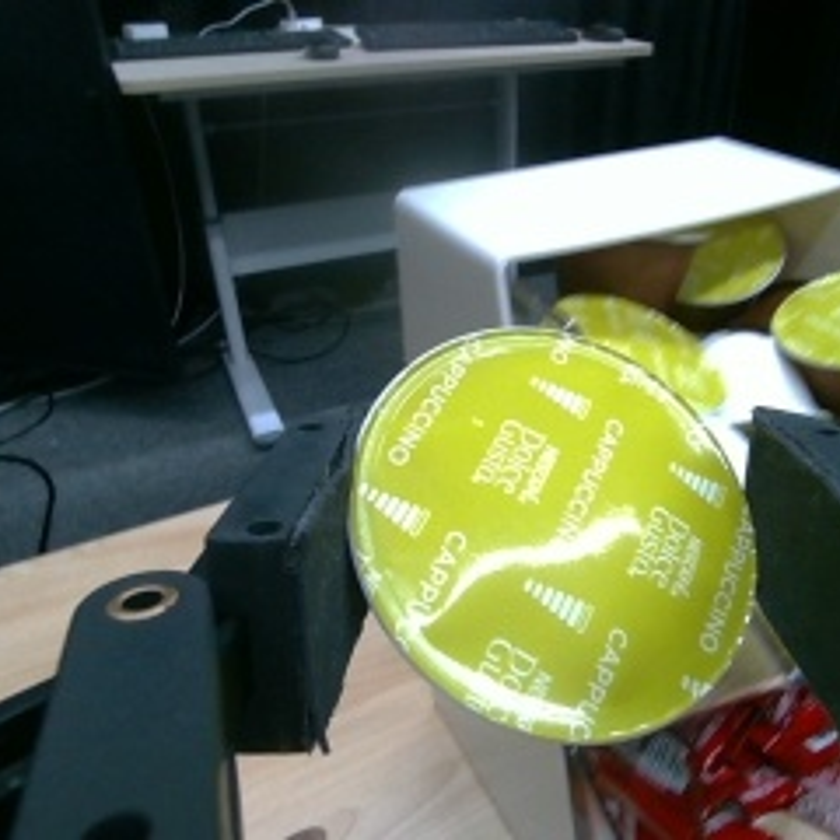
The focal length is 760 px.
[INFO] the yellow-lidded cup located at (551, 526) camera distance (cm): 8
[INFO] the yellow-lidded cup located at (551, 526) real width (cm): 5
